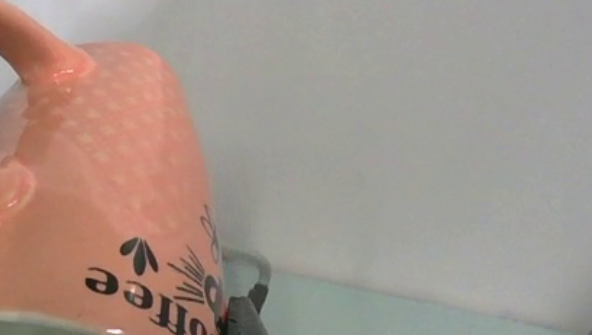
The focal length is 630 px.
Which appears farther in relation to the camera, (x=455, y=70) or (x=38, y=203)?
(x=455, y=70)

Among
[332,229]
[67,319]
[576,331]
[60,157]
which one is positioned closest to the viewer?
[67,319]

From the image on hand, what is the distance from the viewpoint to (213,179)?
0.607 metres

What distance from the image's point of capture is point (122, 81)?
137 millimetres

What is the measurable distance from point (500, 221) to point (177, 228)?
578 millimetres

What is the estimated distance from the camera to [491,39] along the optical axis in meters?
0.557

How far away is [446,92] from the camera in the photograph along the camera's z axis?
57.7 cm

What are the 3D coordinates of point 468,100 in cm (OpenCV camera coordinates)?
(14.8, -5.6, 58.2)

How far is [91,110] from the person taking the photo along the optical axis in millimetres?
123

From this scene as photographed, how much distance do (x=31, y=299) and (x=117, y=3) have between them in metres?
0.476

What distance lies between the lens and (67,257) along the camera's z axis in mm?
93

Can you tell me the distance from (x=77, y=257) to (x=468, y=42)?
1.663 ft

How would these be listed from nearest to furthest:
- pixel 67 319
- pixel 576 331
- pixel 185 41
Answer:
pixel 67 319 → pixel 185 41 → pixel 576 331

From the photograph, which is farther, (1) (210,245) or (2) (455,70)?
(2) (455,70)

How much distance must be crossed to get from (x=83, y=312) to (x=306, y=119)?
49.9 centimetres

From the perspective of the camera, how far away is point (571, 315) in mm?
715

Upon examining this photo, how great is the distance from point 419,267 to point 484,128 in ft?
0.534

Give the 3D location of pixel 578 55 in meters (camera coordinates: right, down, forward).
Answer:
(0.232, -0.090, 0.568)

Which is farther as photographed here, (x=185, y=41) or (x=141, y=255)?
(x=185, y=41)

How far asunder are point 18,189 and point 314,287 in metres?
0.582

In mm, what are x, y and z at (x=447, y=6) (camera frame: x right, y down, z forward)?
(119, -127, 540)

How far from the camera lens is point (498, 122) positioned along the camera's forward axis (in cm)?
59.4

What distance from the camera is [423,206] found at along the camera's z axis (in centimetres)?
63.5
